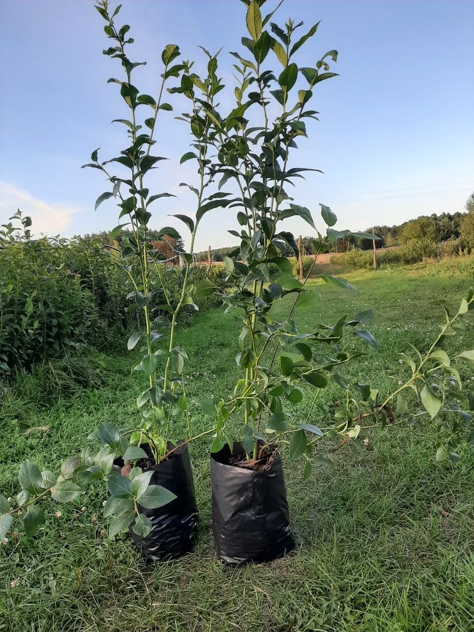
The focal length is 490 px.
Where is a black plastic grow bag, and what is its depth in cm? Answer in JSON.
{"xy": [248, 511], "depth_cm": 110.8}
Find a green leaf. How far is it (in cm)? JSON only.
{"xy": [155, 496], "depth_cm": 84.1}
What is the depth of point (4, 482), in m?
1.527
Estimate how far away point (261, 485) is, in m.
1.103
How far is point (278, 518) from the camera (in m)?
1.135
